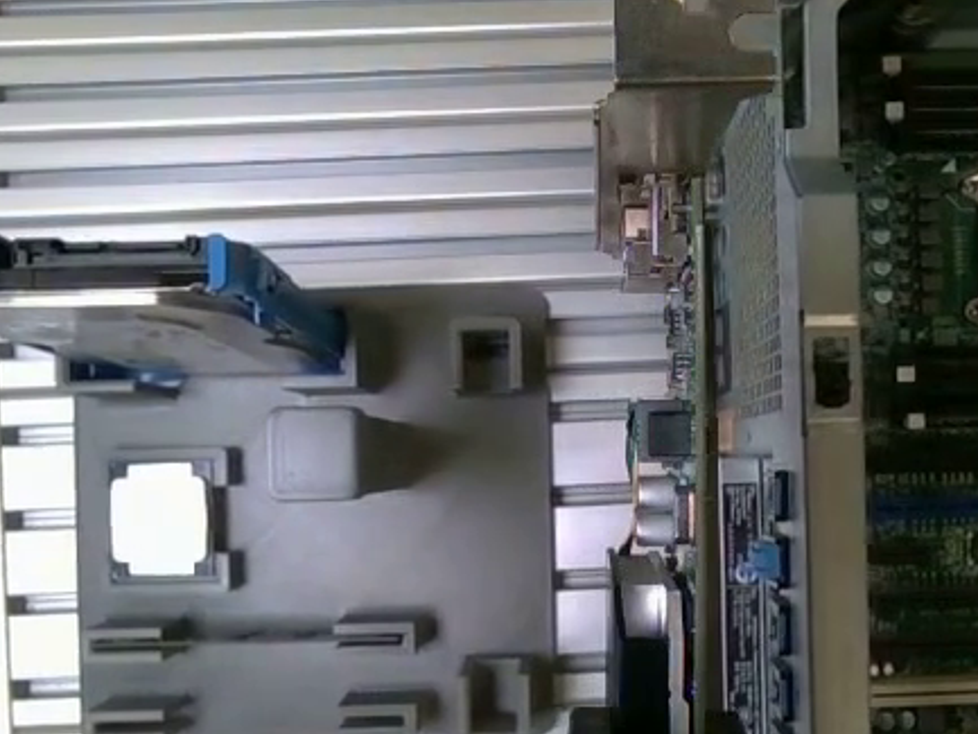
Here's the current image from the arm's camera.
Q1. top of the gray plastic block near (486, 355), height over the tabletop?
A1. 4.5 centimeters

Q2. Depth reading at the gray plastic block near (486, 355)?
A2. 39.2 centimeters

